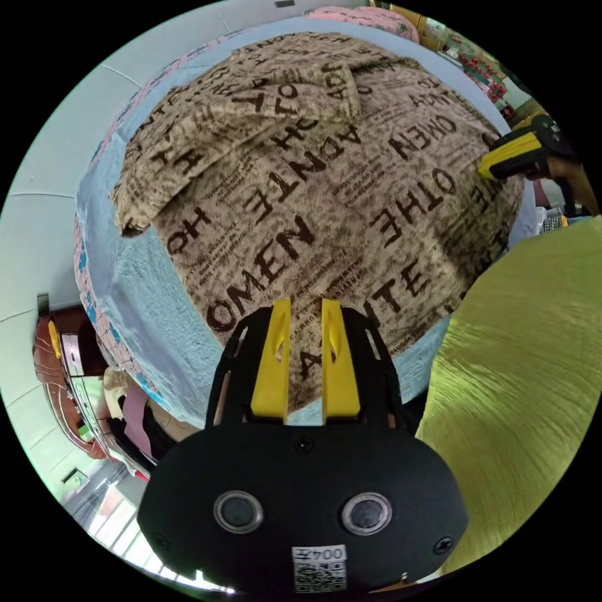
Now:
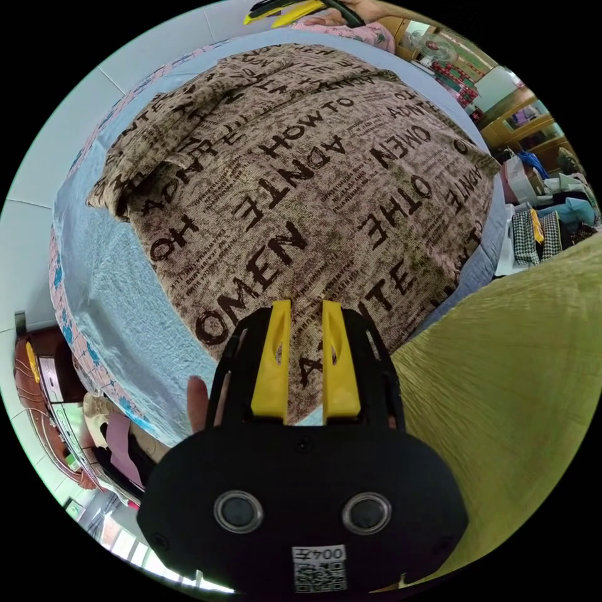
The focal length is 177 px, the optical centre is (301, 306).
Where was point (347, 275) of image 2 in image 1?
[354, 273]
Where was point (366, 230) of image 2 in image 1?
[379, 226]
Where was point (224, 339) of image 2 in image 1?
[232, 327]
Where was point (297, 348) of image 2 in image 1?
[298, 342]
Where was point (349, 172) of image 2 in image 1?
[364, 164]
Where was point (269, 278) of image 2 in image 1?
[275, 272]
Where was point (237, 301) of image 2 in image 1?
[245, 293]
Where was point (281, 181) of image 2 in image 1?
[292, 174]
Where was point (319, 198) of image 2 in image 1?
[330, 191]
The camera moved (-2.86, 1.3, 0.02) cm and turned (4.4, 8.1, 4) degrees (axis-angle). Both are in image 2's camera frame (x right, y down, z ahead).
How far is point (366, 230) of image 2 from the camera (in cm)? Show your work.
Match in image 1: (379, 226)
Lens distortion: too large to triangulate
Estimated depth ≈ 23.8 cm
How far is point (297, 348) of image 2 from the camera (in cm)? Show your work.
Match in image 1: (298, 342)
Lens distortion: small
Corrected for the turn = (298, 342) rotated by (-4.4, -8.1, -4) degrees = (276, 358)
Disparity in x = 276 - 297 = -21 px
Pixels from centre = 276 - 301 = -25 px
Depth = (focal length * move right - pixels from centre * move ahead) / disparity = (177 * (-2.86) - (-25) * 0.02) / (-21) = (-506.22 - (-0.5)) / (-21) = -505.72 / (-21) = 24.1 cm
